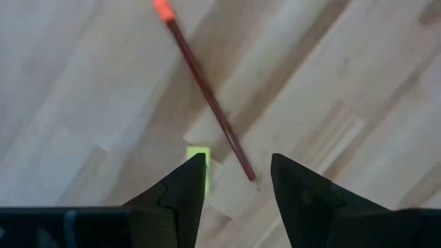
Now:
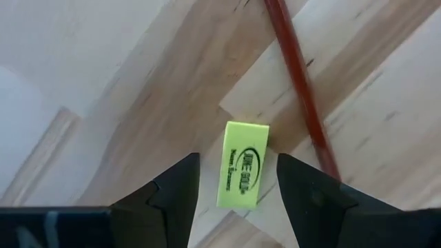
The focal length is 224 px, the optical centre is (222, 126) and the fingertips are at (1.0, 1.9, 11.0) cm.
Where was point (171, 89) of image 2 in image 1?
[156, 132]
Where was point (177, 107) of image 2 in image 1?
[159, 141]
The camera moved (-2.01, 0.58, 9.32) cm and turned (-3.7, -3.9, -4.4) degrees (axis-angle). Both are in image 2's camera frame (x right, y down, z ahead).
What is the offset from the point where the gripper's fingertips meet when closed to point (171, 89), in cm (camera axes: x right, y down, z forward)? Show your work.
In image 1: (156, 132)
Lens distortion: small
With the camera's turn undone = (156, 132) rotated by (3.7, 3.9, 4.4) degrees = (172, 113)
Shift in y = 113 - 89 = 24 px
Pixels from centre = 113 - 126 = -13 px
Depth = (focal length * move down - pixels from centre * move ahead) / shift = (224 * 0.58 - (-13) * 9.32) / 24 = (129.92 - (-121.16)) / 24 = 251.08 / 24 = 10.5 cm
Right of the camera = (x - centre x) * depth / focal length = (171 - 222) * 10.5 / 224 = -2.4 cm
Down from the camera = (y - centre y) * depth / focal length = (89 - 126) * 10.5 / 224 = -1.7 cm
From the fingertips = (right, down, depth) - fingertips = (-2.4, -1.7, 10.5) - (1.0, 1.9, 11.0) = (-3.4, -3.6, -0.5) cm
If I closed now, would that point be between the fingertips? no
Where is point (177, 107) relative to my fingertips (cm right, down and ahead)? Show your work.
In image 1: (159, 141)
Lens distortion: small
With the camera's turn undone = (159, 141) rotated by (3.7, 3.9, 4.4) degrees = (175, 122)
Shift in y = 122 - 107 = 15 px
Pixels from centre = 122 - 126 = -4 px
Depth = (focal length * move down - pixels from centre * move ahead) / shift = (224 * 0.58 - (-4) * 9.32) / 15 = (129.92 - (-37.28)) / 15 = 167.2 / 15 = 11.1 cm
Right of the camera = (x - centre x) * depth / focal length = (177 - 222) * 11.1 / 224 = -2.2 cm
Down from the camera = (y - centre y) * depth / focal length = (107 - 126) * 11.1 / 224 = -0.9 cm
From the fingertips = (right, down, depth) - fingertips = (-2.2, -0.9, 11.1) - (1.0, 1.9, 11.0) = (-3.2, -2.8, 0.1) cm
If I closed now, would that point be between the fingertips? no
